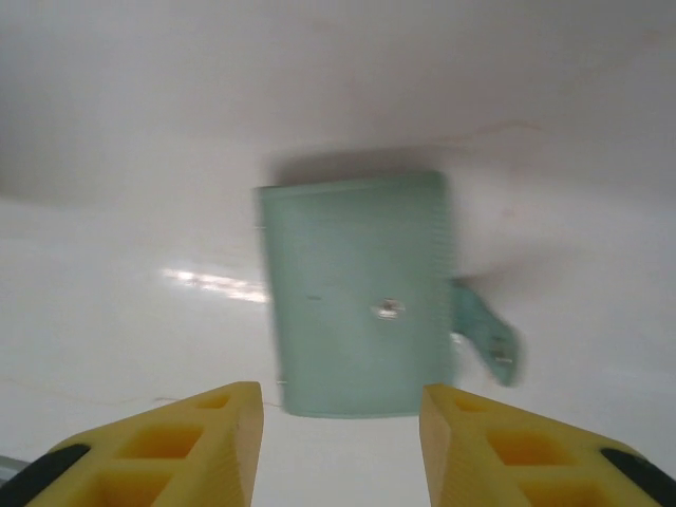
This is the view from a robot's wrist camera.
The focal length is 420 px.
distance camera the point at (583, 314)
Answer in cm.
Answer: ~17.8 cm.
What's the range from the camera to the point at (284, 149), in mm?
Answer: ~174 mm.
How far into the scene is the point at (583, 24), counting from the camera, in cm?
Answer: ~14.8 cm.
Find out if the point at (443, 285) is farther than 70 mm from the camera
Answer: Yes.
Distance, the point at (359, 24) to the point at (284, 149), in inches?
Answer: ~2.2 in.
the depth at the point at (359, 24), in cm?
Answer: ~15.7 cm.
